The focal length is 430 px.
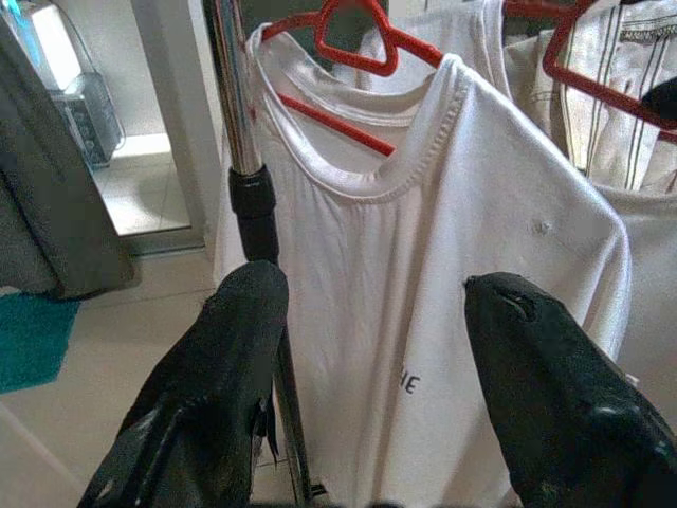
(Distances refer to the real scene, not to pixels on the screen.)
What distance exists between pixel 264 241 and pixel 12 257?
1.024 meters

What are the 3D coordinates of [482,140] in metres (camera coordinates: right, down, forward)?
(0.075, -0.061, 0.231)

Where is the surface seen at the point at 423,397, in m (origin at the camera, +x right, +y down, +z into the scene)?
(0.064, 0.115, 0.344)

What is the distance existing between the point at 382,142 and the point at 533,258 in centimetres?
12.9

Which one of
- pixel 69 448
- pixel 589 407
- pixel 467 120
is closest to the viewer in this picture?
pixel 589 407

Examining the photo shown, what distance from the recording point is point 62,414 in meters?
0.952

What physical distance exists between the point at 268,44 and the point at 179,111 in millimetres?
854

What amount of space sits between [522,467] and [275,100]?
31.2 cm

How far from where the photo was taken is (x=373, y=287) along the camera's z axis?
34.9cm

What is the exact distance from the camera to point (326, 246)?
36.1 centimetres

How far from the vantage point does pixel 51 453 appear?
2.923 ft

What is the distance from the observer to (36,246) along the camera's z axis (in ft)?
3.454

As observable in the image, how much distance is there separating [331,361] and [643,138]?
33.8 centimetres

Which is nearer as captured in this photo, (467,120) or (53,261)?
(467,120)

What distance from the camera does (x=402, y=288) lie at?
1.054 ft

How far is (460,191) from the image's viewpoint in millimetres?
251

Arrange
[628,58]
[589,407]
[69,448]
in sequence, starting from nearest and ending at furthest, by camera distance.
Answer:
[589,407] → [628,58] → [69,448]

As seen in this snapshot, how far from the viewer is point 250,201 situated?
31.0 cm

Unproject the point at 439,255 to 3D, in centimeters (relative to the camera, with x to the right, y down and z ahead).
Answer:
(6.2, 0.1, 27.5)

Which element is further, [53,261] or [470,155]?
[53,261]

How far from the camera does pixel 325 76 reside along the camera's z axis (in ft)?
1.019

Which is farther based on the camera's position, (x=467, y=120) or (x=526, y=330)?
(x=467, y=120)

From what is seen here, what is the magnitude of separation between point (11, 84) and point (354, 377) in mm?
885
